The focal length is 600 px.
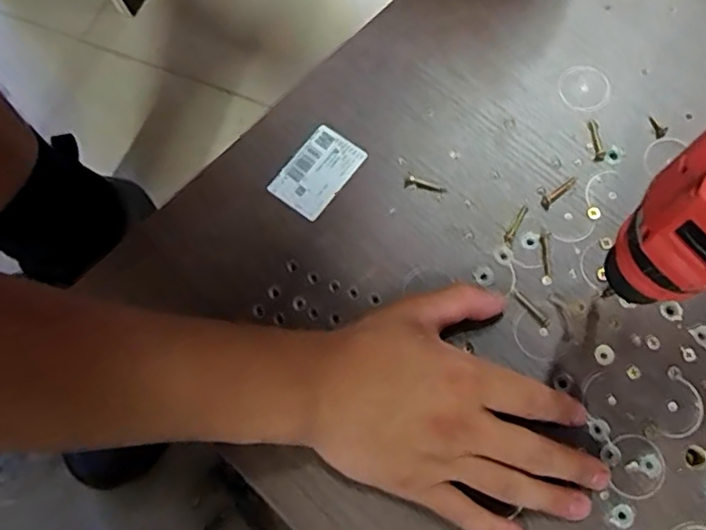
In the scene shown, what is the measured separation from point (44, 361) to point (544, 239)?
0.280 meters

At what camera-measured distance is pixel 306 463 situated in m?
0.354

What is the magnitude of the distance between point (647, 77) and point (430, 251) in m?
0.202

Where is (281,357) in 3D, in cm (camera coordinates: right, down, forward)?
(-3.5, 4.7, 30.8)

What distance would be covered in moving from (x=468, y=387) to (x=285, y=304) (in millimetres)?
135

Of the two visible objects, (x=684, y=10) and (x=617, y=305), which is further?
(x=684, y=10)

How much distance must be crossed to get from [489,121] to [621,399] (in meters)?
0.202

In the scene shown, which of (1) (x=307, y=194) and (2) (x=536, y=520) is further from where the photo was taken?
(1) (x=307, y=194)

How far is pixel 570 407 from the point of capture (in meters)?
0.325

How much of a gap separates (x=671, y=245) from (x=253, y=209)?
270 mm

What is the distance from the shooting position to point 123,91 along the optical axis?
741 millimetres

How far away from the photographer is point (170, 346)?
282mm

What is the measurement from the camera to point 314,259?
0.391 m

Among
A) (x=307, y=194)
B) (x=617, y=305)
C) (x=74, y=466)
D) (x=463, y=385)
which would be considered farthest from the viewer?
(x=74, y=466)

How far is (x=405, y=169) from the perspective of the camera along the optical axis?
1.319ft

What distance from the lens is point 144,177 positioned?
0.663 metres

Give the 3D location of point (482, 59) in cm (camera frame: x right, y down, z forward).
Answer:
(9.4, -14.7, 42.2)

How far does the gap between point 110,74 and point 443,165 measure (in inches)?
20.08

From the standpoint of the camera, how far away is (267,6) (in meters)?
0.748

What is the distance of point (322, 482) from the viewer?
1.142 feet

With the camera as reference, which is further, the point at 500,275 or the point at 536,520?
the point at 500,275

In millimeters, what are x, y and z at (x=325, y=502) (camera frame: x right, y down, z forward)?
(-15, 136, 344)

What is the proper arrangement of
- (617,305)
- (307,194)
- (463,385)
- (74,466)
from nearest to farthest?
(463,385), (617,305), (307,194), (74,466)
